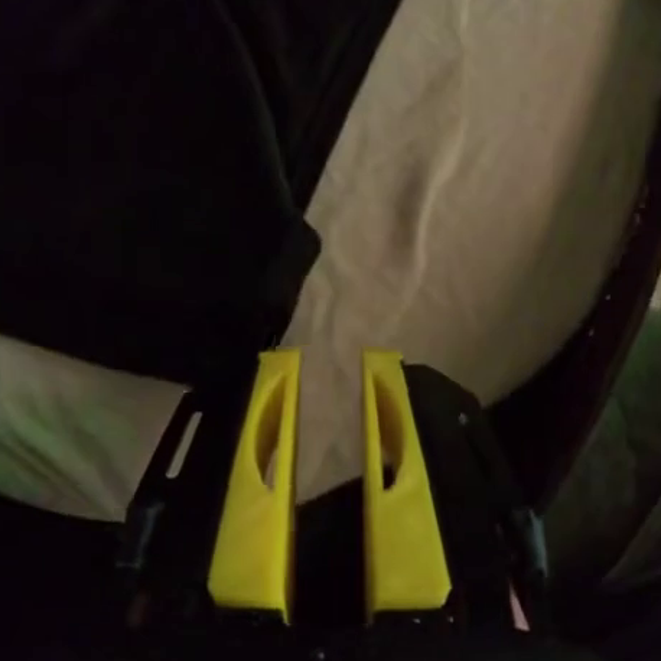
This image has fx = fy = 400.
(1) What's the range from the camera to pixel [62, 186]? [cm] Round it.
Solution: 21 centimetres
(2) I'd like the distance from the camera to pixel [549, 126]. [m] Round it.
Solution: 0.20 metres
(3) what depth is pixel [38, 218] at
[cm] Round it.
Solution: 22 centimetres
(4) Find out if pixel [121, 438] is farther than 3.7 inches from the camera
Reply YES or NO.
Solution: YES
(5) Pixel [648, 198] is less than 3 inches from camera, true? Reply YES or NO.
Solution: NO
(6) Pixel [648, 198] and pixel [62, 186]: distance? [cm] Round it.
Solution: 35 centimetres
